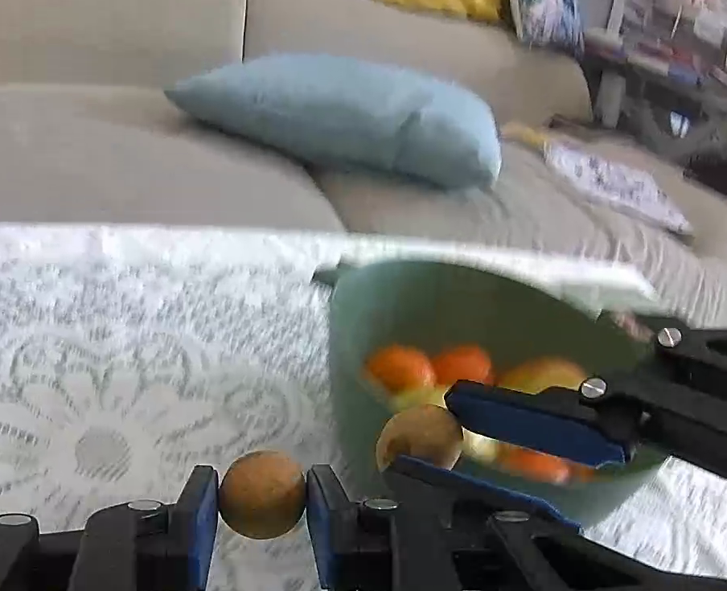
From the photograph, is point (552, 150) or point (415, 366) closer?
point (415, 366)

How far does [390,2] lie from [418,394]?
1237 mm

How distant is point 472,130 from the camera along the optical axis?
2.502 ft

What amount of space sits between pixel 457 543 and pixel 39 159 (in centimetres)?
64.0

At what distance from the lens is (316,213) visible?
67.2 cm

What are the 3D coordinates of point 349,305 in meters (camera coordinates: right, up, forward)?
(-0.007, -0.005, 0.315)

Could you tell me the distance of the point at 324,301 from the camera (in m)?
0.463

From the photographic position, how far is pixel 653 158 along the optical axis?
132.0 centimetres

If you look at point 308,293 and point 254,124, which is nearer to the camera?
point 308,293

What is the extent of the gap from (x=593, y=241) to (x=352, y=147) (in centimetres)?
37.9

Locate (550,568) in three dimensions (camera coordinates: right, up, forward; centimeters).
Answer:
(2.9, -4.0, 8.0)

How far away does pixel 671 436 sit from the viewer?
0.136m

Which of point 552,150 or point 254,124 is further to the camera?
point 552,150

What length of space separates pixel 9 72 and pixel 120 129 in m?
0.503

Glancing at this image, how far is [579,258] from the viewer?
2.633ft

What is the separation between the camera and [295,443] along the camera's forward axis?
31.5 cm

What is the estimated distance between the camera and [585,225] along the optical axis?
87.3 centimetres

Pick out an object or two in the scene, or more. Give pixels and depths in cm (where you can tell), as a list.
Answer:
- blue cushion (338, 119): 74.8 cm
- beige sofa (25, 43): 96.1 cm
- yellow-red fruit (544, 376)
- small brown round fruit (264, 494): 14.2 cm
- green bowl (427, 292): 36.9 cm
